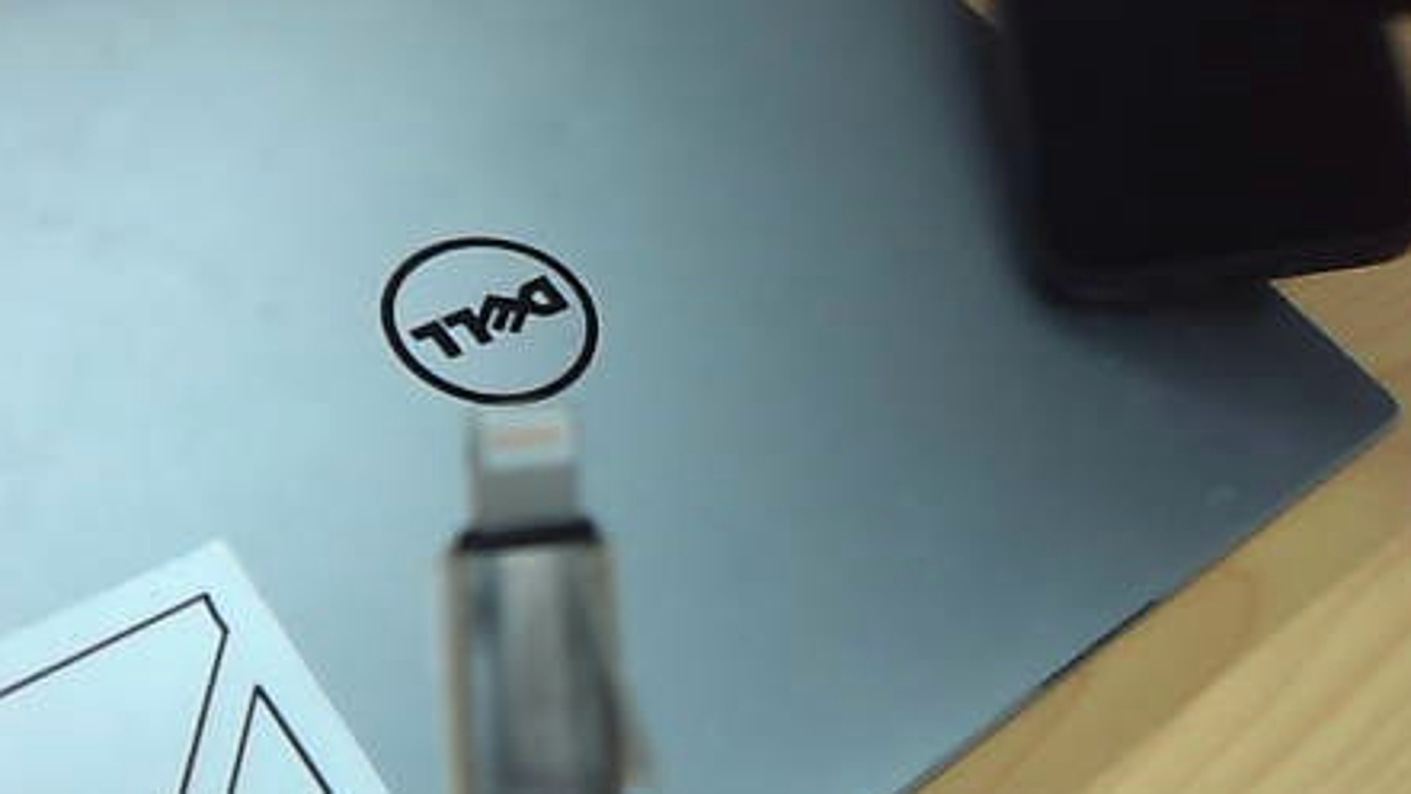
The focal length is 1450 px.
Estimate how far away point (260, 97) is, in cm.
28.9
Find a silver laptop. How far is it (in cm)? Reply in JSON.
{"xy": [107, 270], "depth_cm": 25.7}
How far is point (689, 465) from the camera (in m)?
0.26
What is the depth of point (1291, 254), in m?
0.29
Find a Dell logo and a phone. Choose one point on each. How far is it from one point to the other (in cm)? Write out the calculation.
Dell logo: pixel (484, 318), depth ≈ 27.0 cm
Phone: pixel (1211, 110), depth ≈ 30.2 cm
Offset in the image plane ≈ 15.3 cm
Depth offset = 30.2 - 27.0 = 3.2 cm
Total distance = sqrt(offset in the image plane^2 + depth offset^2) = sqrt(15.3^2 + 3.2^2) = 15.6 cm
